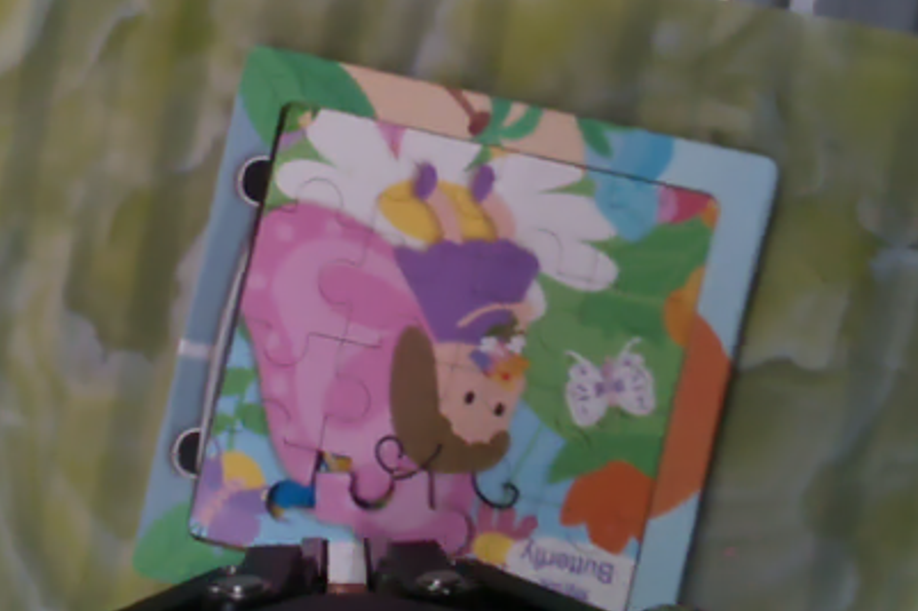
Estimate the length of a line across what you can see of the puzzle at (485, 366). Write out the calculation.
Actual span ≈ 14.7 cm
Endpoints: (196, 303), (717, 418)
Span in the image = √((717 - 196)² + (418 - 303)²) = 534 px
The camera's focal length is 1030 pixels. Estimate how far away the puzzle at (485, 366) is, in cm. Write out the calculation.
Distance = focal length × actual span / span in the image = 1030 × 14.7 / 534 = 28.4 cm
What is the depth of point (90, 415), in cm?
28.8
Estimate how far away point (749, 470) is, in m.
0.291
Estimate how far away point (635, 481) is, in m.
0.286
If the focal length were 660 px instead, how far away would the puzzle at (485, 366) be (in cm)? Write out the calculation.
Distance = focal length × actual span / span in the image = 660 × 14.7 / 534 = 18.2 cm
